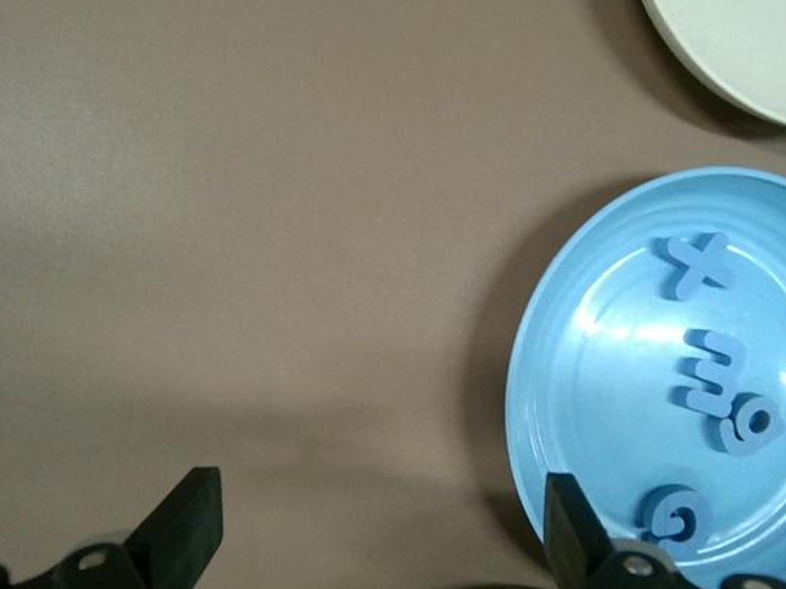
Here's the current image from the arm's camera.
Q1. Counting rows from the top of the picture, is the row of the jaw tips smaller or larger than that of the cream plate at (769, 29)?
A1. larger

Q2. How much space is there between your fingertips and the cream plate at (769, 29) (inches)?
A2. approx. 10.8 inches

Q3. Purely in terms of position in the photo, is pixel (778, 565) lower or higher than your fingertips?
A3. lower

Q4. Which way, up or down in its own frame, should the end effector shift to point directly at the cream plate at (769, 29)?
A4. up

